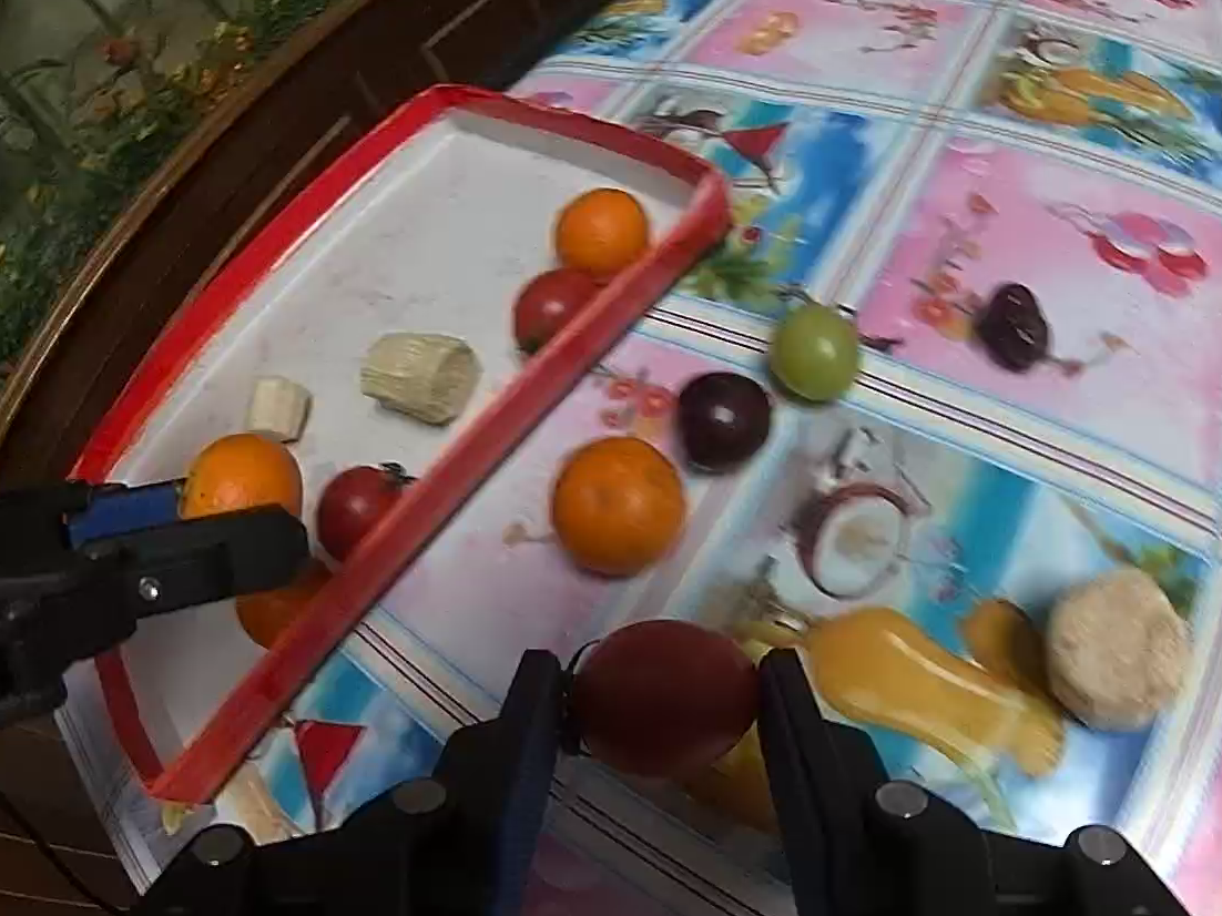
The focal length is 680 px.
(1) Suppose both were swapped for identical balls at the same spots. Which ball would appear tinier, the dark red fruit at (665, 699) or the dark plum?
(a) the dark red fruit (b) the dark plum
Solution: (b) the dark plum
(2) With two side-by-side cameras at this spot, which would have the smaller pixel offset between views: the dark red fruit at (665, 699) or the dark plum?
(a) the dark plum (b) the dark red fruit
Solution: (a) the dark plum
